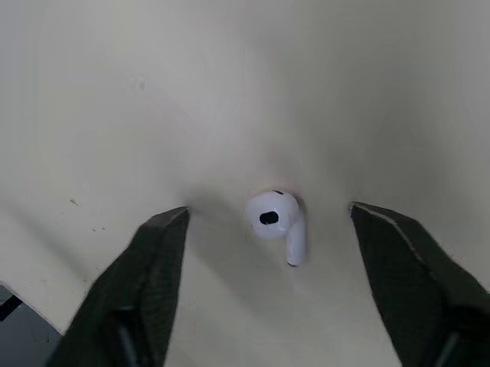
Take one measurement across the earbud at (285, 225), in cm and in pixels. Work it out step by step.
Real span: about 1.6 cm
Endpoints: (262, 238), (303, 217)
Span in the image = sqrt((303 - 262)^2 + (238 - 217)^2) = 46 px
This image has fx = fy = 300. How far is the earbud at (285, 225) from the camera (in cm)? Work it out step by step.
Depth = focal length * real span / span in the image = 300 * 1.6 / 46 = 10.4 cm
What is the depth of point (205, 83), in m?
0.089
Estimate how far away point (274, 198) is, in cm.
9.8
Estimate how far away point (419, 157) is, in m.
0.092
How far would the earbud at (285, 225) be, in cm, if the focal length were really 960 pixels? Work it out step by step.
Depth = focal length * real span / span in the image = 960 * 1.6 / 46 = 33.4 cm
